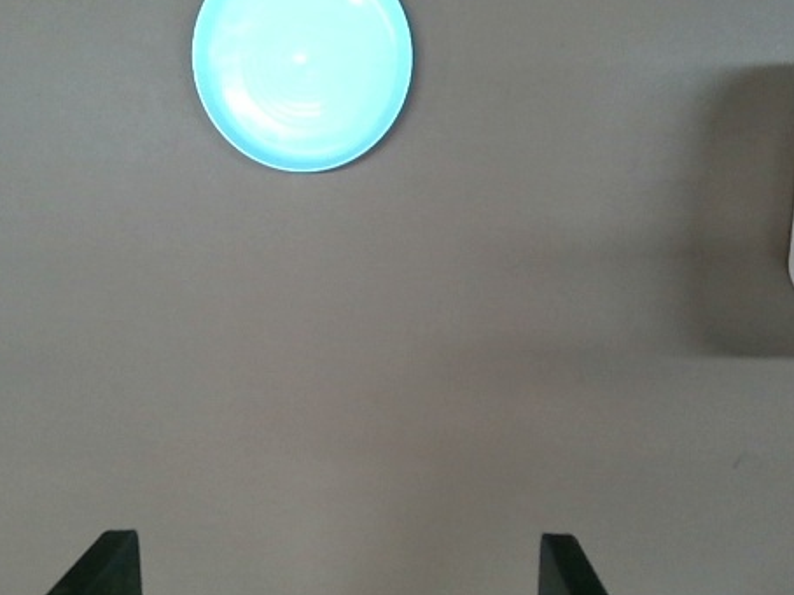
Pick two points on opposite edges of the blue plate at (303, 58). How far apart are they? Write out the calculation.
Physical span ≈ 18.3 cm
Edges: (193, 55), (411, 55)
Span in pixels = 411 - 193 = 218 px
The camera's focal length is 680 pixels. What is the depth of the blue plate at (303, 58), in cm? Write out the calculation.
Depth = focal length · physical span / span in pixels = 680 · 18.3 / 218 = 57.1 cm
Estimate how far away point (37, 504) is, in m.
0.68
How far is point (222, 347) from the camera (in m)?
0.64
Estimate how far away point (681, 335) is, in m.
0.62
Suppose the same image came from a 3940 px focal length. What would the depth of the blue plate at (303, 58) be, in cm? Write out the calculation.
Depth = focal length · physical span / span in pixels = 3940 · 18.3 / 218 = 330.7 cm
